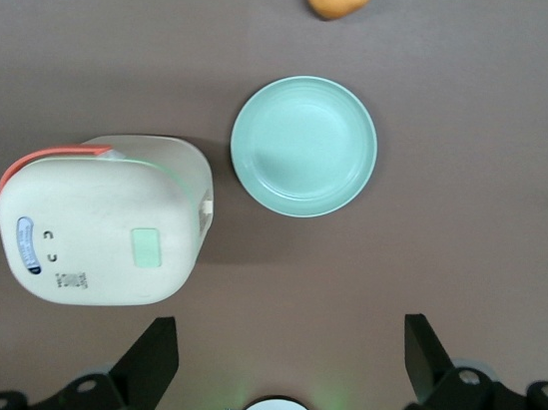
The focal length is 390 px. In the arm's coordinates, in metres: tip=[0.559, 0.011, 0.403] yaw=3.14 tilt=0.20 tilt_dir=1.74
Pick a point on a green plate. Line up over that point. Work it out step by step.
Green plate: at (304, 136)
Spot straight below the gripper: (302, 126)
Gap right in the image ≈ 0.002 m
Gap up in the image ≈ -0.015 m
Image right, in the arm's axes = (cos(yaw), sin(yaw)) = (cos(3.14), sin(3.14)) = (-1.000, 0.002)
Image up, in the arm's axes = (-sin(yaw), cos(yaw)) = (-0.002, -1.000)
Move = gap right * image right + gap up * image up = 0.002 * (-1.000, 0.002) + (-0.015) * (-0.002, -1.000) = (-0.002, 0.015) m
Target = tip + move = (0.559, 0.011) + (-0.002, 0.015) = (0.557, 0.026) m
Length of the move = sqrt((-0.002)^2 + 0.015^2) = 0.015 m
Already lined up (within 0.02 m)? 0.015 < 0.02, so yes
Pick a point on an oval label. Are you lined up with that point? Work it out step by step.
Oval label: at (25, 223)
Spot straight below the gripper: (302, 126)
Gap right in the image ≈ -0.271 m
Gap up in the image ≈ -0.053 m
Image right, in the arm's axes = (cos(yaw), sin(yaw)) = (cos(3.14), sin(3.14)) = (-1.000, 0.002)
Image up, in the arm's axes = (-sin(yaw), cos(yaw)) = (-0.002, -1.000)
Move = gap right * image right + gap up * image up = -0.271 * (-1.000, 0.002) + (-0.053) * (-0.002, -1.000) = (0.271, 0.052) m
Target = tip + move = (0.559, 0.011) + (0.271, 0.052) = (0.830, 0.063) m
Length of the move = sqrt(0.271^2 + 0.052^2) = 0.276 m
Lined up (within 0.02 m)? 0.276 >= 0.02, so no
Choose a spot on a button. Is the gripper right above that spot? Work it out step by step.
Button: at (147, 255)
Spot straight below the gripper: (302, 126)
Gap right in the image ≈ -0.161 m
Gap up in the image ≈ -0.095 m
Image right, in the arm's axes = (cos(yaw), sin(yaw)) = (cos(3.14), sin(3.14)) = (-1.000, 0.002)
Image up, in the arm's axes = (-sin(yaw), cos(yaw)) = (-0.002, -1.000)
Move = gap right * image right + gap up * image up = -0.161 * (-1.000, 0.002) + (-0.095) * (-0.002, -1.000) = (0.161, 0.095) m
Target = tip + move = (0.559, 0.011) + (0.161, 0.095) = (0.720, 0.106) m
Length of the move = sqrt(0.161^2 + 0.095^2) = 0.187 m
Lined up (within 0.02 m)? 0.187 >= 0.02, so no
